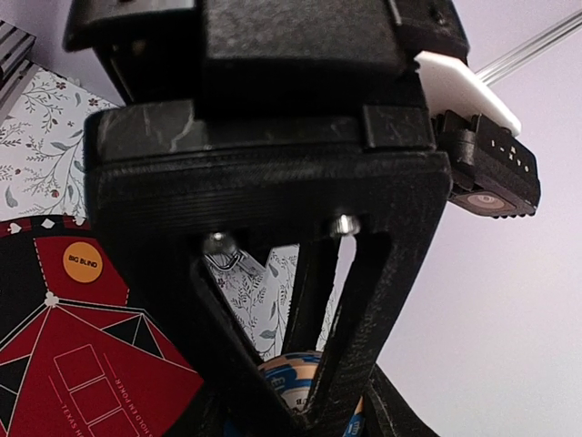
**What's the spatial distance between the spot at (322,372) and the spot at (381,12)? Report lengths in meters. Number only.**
0.071

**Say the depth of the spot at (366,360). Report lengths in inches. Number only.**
2.4

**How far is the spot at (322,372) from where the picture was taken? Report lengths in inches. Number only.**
2.6

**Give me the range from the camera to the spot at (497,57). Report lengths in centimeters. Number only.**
55.6

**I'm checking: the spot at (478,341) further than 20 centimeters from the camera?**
yes

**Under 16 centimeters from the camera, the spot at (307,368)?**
yes

